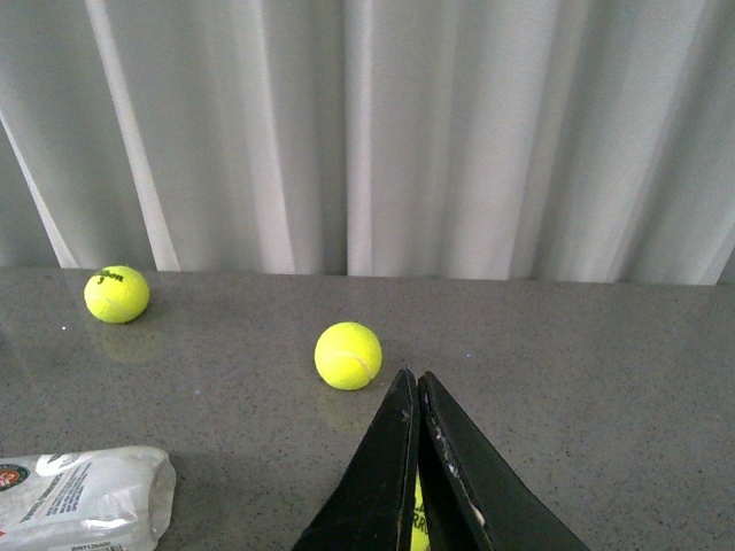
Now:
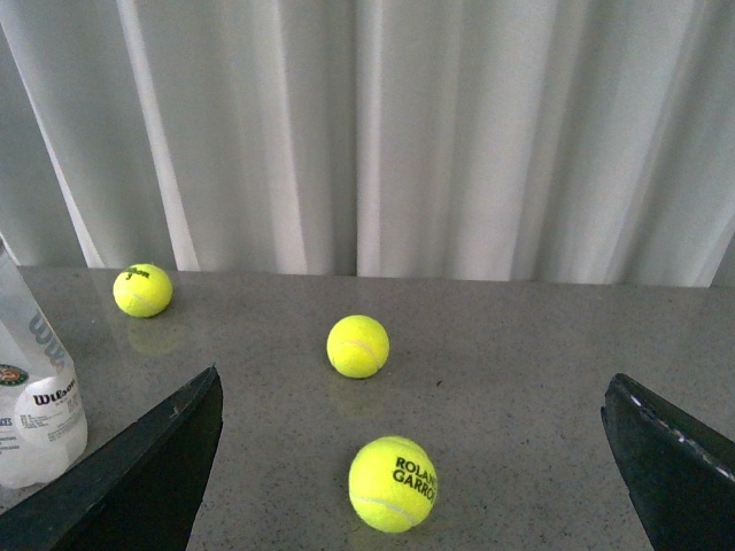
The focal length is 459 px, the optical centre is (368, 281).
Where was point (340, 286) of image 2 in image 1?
[330, 286]
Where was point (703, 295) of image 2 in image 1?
[710, 294]
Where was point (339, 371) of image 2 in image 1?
[328, 382]
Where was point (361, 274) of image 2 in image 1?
[351, 273]
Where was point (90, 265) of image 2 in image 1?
[62, 265]
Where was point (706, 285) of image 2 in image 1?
[713, 282]
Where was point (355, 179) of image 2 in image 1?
[344, 173]
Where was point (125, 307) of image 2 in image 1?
[98, 312]
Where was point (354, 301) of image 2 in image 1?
[344, 303]
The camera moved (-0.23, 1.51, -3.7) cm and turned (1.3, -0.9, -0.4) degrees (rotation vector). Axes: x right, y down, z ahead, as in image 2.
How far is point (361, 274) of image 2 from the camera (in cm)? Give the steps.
Match in image 1: (351, 273)
Lens distortion: small
Corrected for the turn = (351, 273) rotated by (-1.3, 0.9, 0.4) degrees = (358, 283)
Shift in y = 283 − 274 = 9 px, too small to triangulate
Depth by eye ≈ 71.8 cm
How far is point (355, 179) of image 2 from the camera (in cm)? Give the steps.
Match in image 1: (344, 173)
Lens distortion: small
Corrected for the turn = (344, 173) rotated by (-1.3, 0.9, 0.4) degrees = (352, 184)
Shift in y = 184 − 179 = 5 px, too small to triangulate
Depth by eye ≈ 66.6 cm
